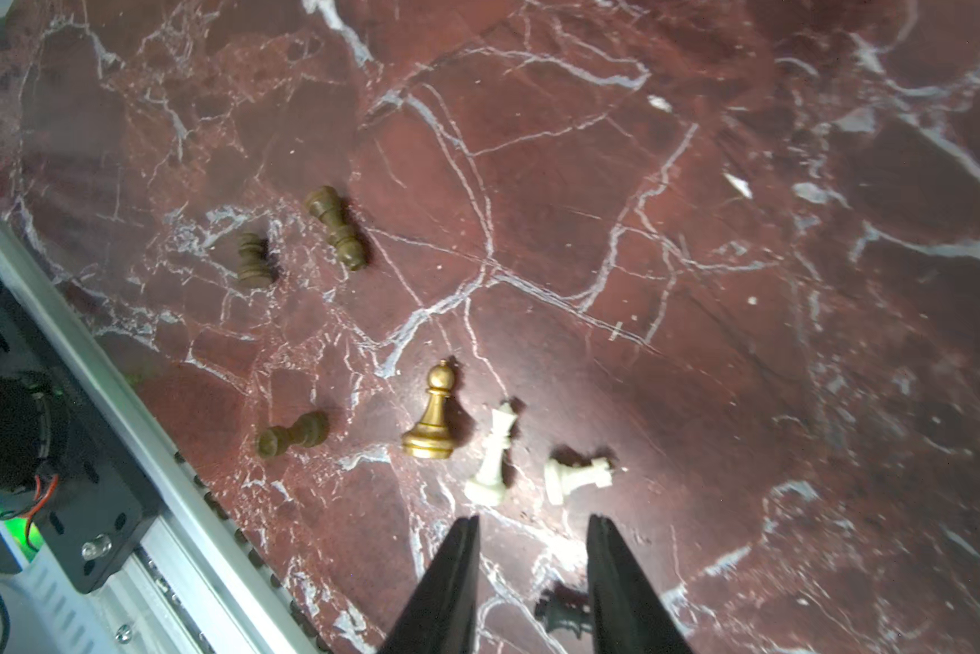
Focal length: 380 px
Query: The gold pawn at (x=431, y=417), relative to the gripper: left side or right side?
Result: Left
